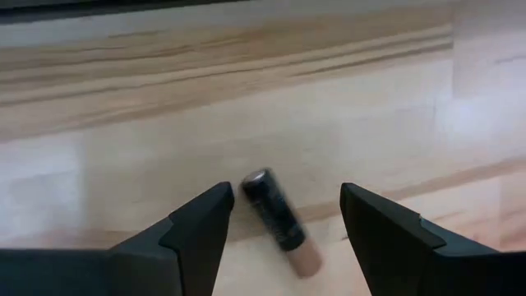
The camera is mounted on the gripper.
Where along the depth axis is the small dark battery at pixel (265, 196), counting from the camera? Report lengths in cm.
10.6 centimetres
